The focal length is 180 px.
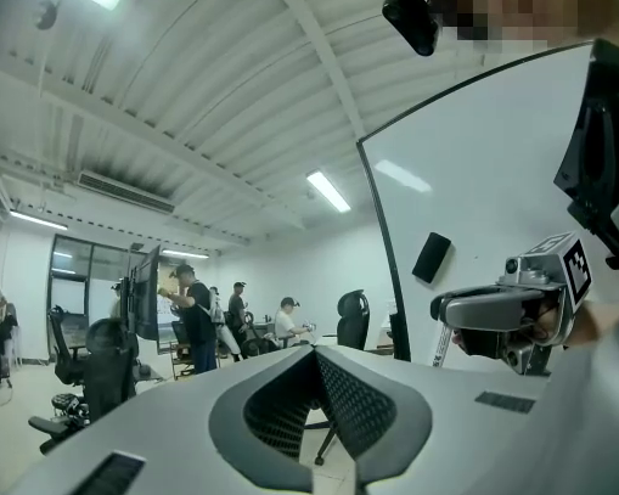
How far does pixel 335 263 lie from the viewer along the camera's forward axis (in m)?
3.662

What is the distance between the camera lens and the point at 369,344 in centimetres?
303.4

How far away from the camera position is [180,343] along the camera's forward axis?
243.6cm

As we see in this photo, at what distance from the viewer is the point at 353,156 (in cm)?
233.5

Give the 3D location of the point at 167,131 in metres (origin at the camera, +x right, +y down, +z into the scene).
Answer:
(-1.513, -1.234, 1.489)

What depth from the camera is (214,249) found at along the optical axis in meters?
4.768

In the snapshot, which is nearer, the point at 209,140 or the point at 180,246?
the point at 209,140

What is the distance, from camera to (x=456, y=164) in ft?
1.214

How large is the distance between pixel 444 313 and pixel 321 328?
3.715m

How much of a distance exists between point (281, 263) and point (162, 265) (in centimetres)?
294.5

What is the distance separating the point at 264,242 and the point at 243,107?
336.6 cm

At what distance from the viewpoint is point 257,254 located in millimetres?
4589

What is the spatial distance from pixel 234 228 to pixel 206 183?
1737 millimetres

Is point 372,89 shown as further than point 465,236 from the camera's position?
Yes

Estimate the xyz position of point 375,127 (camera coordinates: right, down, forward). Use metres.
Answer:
(0.764, -1.423, 1.874)

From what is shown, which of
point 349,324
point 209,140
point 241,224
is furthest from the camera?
point 241,224

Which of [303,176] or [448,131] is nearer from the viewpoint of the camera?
[448,131]

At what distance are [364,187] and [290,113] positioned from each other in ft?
6.307

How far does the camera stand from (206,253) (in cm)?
457.0

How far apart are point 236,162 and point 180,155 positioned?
70.5 centimetres

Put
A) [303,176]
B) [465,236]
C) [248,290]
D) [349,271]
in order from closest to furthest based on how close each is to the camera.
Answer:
[465,236] < [303,176] < [349,271] < [248,290]

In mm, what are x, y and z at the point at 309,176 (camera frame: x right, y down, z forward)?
(-2, -810, 2033)

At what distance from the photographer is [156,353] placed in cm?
306.2
